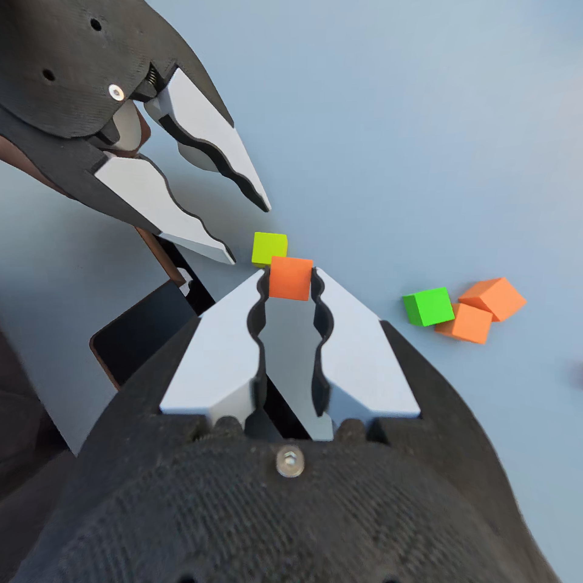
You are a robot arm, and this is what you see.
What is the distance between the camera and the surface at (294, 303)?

219 millimeters

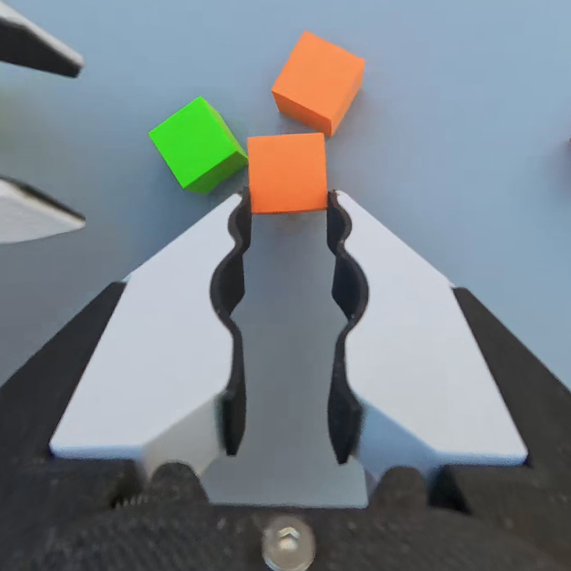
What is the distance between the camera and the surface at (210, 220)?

113 millimeters

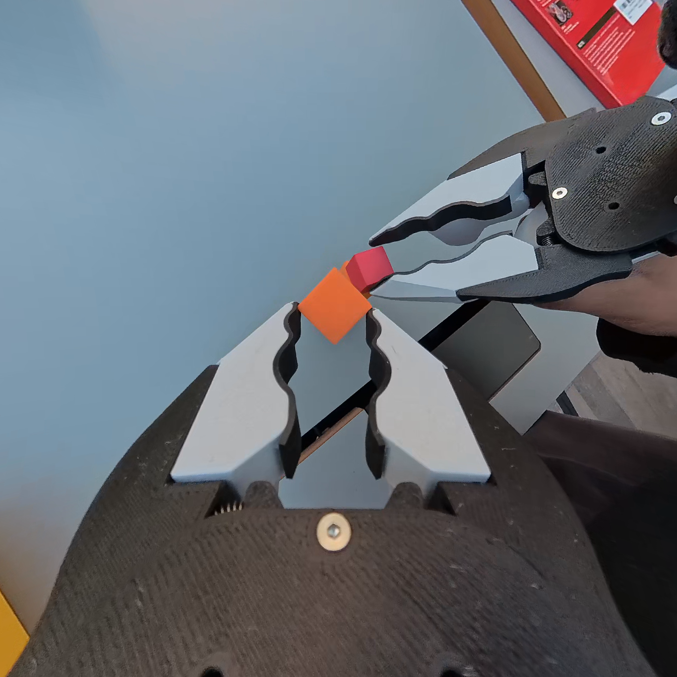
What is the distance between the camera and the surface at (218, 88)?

338 millimeters

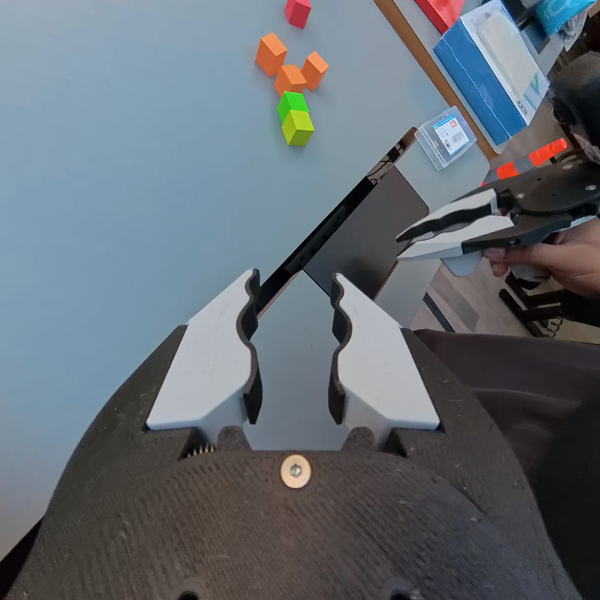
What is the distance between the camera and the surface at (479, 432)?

61 millimeters

